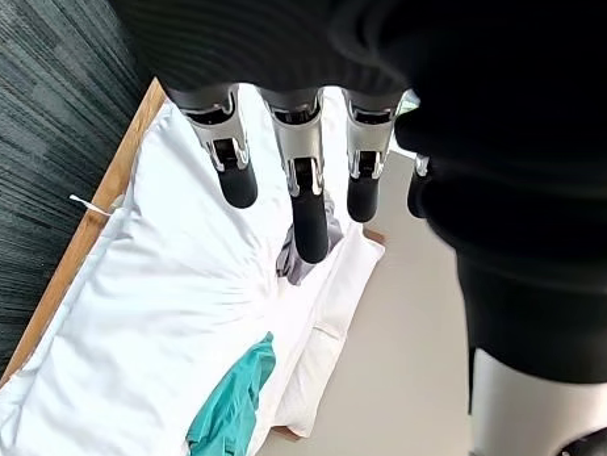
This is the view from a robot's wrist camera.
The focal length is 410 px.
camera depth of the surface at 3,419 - 62.3 cm
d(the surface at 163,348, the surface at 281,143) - 57.8 cm
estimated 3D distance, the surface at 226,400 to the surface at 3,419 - 30.7 cm
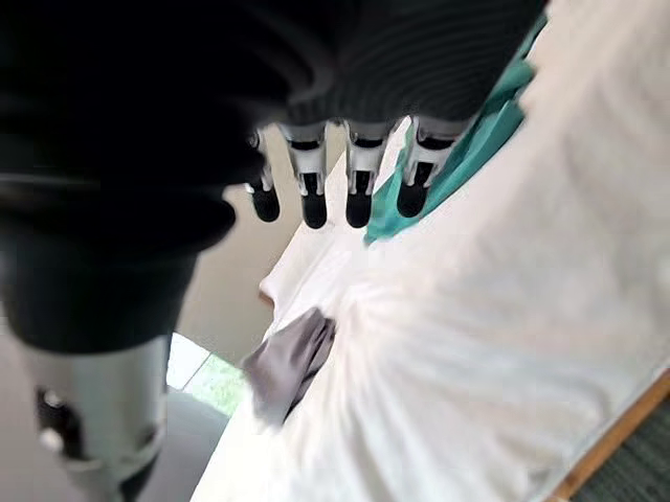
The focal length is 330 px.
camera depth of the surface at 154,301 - 6.2 cm
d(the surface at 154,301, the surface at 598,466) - 29.1 cm
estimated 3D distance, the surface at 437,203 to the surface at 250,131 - 39.6 cm
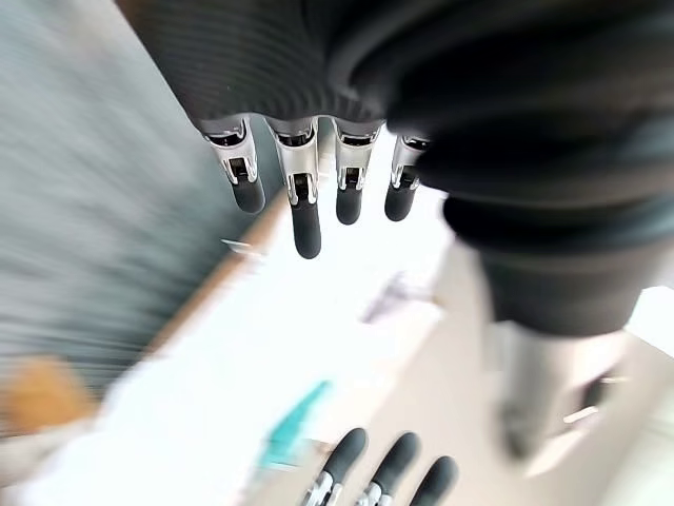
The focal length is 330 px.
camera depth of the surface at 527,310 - 13.8 cm
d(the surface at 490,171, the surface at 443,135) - 1.6 cm
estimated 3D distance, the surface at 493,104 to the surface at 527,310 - 9.7 cm
